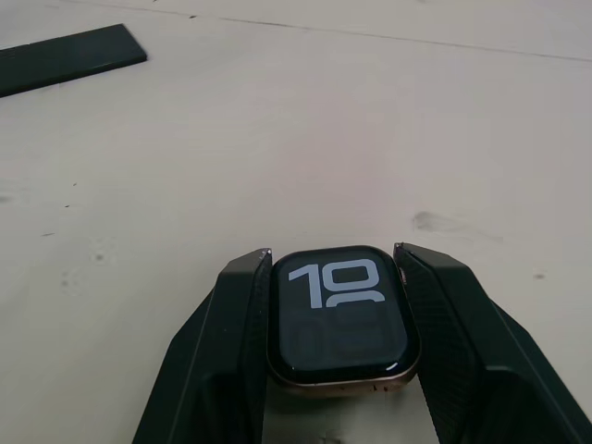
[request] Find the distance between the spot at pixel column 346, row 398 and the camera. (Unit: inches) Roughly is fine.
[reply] about 4 inches
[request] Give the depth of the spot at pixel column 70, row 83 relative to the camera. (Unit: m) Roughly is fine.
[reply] about 0.20 meters
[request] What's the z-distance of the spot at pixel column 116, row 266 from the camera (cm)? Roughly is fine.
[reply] about 11 centimeters
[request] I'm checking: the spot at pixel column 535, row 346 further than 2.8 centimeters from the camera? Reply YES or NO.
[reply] YES
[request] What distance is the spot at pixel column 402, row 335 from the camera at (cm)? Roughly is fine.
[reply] about 8 centimeters
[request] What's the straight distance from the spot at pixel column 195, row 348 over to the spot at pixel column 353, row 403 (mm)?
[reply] about 49 millimeters
